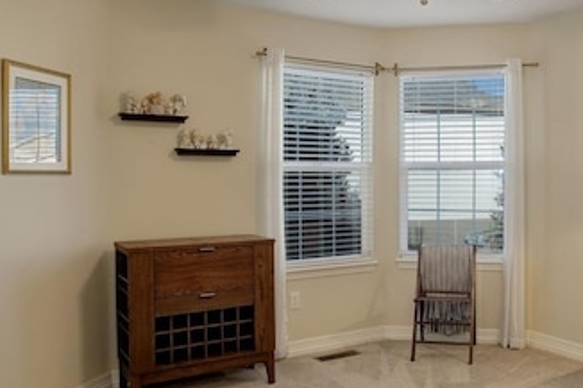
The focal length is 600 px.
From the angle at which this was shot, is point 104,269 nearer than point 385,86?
Yes

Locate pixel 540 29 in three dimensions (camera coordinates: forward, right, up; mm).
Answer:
(4109, 1813, 1199)

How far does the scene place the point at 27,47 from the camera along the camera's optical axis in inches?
126

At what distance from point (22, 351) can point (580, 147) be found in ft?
11.6

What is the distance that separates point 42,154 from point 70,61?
1.83 ft

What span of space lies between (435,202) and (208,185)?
1.73m

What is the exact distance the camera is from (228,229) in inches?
161

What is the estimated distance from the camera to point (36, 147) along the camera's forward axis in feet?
10.7

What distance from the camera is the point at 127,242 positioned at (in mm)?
3719

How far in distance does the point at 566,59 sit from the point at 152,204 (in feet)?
9.65

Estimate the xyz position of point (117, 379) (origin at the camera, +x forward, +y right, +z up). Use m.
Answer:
(3.79, -1.02, -1.12)

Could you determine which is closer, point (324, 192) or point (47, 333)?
point (47, 333)

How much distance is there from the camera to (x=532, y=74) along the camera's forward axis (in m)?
4.17

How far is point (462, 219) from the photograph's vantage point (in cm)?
449

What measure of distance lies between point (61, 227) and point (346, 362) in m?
1.96

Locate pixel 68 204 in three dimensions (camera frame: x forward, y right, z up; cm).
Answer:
(347, -119, -6)

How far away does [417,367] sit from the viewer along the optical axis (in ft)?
12.6

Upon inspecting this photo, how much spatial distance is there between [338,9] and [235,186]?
1.39 meters

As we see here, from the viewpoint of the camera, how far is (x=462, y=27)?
170 inches

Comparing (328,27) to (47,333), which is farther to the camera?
(328,27)

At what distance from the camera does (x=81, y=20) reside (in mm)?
3544
